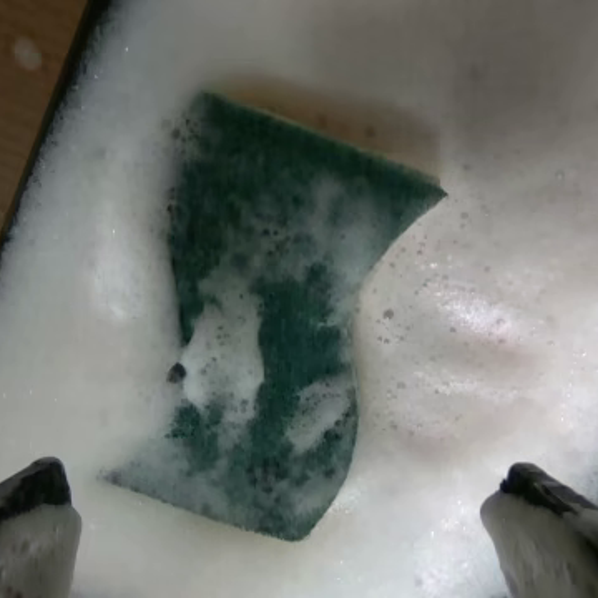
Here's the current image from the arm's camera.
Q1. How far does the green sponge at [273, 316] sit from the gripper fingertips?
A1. Approx. 6.5 centimetres.

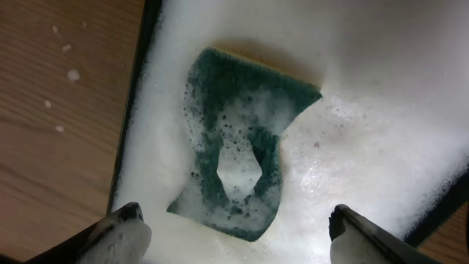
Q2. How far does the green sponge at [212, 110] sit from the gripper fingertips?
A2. Approx. 6.2 centimetres.

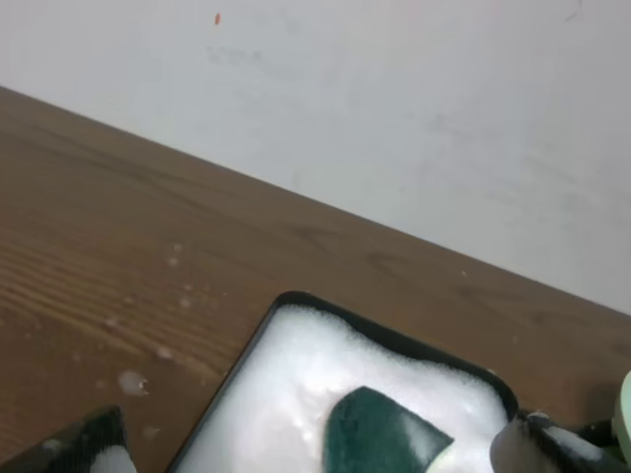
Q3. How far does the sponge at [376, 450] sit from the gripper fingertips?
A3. Approx. 19.6 centimetres.

